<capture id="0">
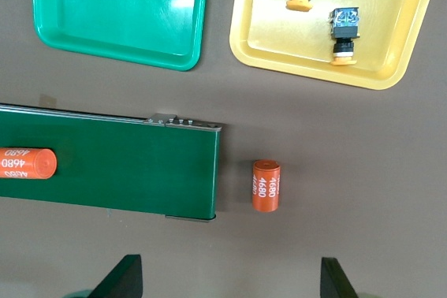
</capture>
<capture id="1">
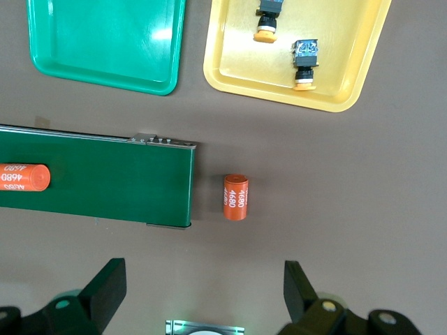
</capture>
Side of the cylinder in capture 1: left.
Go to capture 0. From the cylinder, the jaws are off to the right as seen in the photo.
